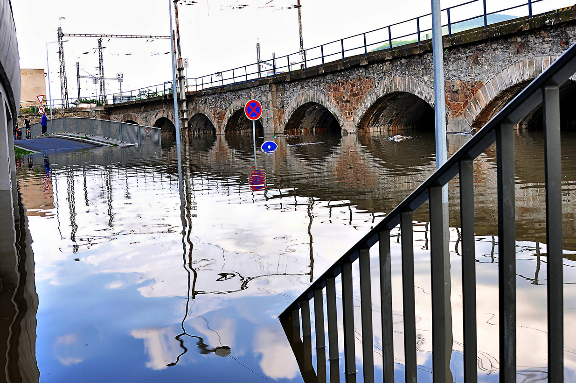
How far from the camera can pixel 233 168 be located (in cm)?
1389

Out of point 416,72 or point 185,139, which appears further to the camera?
point 185,139

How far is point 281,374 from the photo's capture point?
2930 millimetres

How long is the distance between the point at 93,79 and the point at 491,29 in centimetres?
5380

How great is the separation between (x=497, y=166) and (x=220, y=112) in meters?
36.7

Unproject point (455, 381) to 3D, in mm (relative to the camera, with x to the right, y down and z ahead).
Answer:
(775, 880, 2703)

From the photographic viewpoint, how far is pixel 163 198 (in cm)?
915

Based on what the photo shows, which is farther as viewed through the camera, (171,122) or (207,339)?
(171,122)

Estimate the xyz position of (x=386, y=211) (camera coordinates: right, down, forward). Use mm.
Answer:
(1158, 237, 6834)

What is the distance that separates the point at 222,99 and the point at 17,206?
28661 mm

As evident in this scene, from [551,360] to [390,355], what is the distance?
0.92m

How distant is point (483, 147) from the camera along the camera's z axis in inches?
61.3

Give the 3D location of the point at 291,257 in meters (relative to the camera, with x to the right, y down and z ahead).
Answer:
(0.03, 0.57, 5.11)

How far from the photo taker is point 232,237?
6052 millimetres

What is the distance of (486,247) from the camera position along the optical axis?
4890 millimetres

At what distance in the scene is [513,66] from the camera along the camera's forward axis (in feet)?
58.6

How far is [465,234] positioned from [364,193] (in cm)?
678

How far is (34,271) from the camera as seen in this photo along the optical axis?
195 inches

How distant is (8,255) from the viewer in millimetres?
5573

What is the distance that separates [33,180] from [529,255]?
11942mm

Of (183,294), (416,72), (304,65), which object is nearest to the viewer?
(183,294)

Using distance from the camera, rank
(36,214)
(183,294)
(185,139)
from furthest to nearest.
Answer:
(185,139), (36,214), (183,294)

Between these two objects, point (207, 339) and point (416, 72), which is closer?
point (207, 339)
